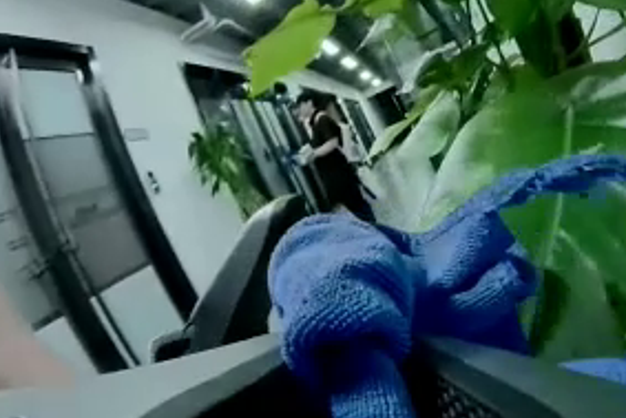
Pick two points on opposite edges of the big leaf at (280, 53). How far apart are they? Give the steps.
Actual span ≈ 17.3 cm
Opposite edges: (250, 80), (330, 10)
Span in pixels = sqrt((330 - 250)^2 + (80 - 10)^2) = 106 px
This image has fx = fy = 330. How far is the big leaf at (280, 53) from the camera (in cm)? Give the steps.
Depth = focal length * actual span / span in pixels = 330 * 17.3 / 106 = 53.9 cm
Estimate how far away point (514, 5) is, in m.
0.236
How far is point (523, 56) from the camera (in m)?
0.335
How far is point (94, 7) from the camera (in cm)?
251.5
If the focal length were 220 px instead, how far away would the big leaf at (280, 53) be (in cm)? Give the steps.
Depth = focal length * actual span / span in pixels = 220 * 17.3 / 106 = 35.9 cm
